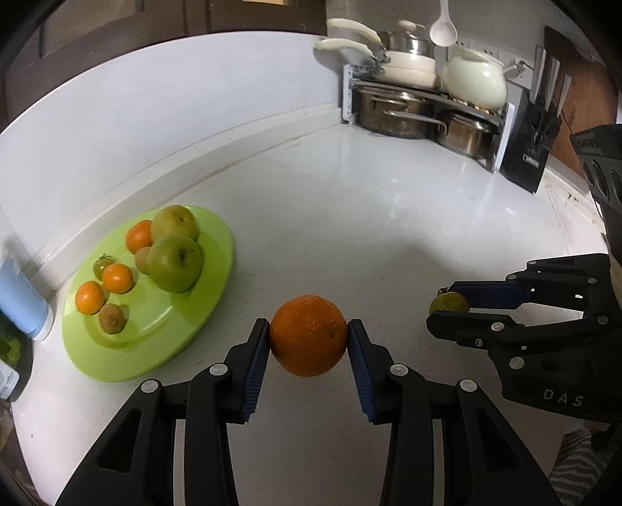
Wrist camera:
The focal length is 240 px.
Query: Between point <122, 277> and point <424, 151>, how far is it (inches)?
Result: 21.9 inches
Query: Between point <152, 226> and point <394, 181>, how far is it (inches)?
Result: 12.6 inches
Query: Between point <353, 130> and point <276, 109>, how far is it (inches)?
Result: 8.1 inches
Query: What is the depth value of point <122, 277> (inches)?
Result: 7.2 inches
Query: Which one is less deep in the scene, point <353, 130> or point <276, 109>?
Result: point <276, 109>
